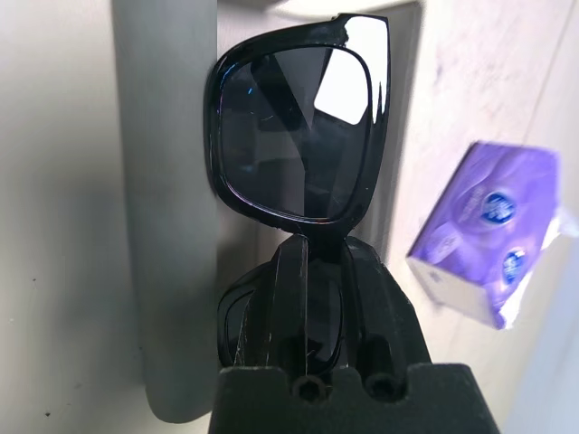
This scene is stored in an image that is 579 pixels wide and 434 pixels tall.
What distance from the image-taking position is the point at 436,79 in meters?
0.24

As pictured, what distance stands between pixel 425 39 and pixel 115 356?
0.766 feet

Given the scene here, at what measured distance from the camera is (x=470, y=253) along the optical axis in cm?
25.0

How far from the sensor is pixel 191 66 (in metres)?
0.10

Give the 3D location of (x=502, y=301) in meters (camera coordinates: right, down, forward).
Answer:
(0.156, 0.062, 0.254)

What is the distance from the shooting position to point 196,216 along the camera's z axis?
11.6 cm

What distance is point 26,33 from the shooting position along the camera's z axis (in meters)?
0.09

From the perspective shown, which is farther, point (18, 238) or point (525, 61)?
point (525, 61)

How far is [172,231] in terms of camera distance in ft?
0.38

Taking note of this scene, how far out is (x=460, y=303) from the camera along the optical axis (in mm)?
292

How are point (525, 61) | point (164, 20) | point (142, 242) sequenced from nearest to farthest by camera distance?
1. point (164, 20)
2. point (142, 242)
3. point (525, 61)

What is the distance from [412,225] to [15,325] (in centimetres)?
24.1

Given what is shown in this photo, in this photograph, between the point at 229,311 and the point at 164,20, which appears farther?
the point at 229,311

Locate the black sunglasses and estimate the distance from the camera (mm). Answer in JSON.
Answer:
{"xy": [304, 126], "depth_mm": 109}

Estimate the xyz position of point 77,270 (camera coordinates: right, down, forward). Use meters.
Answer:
(-0.067, 0.018, 0.115)

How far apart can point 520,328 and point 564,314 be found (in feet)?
0.91

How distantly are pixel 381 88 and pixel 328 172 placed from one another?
3.0 cm

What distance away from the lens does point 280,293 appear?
9.2cm
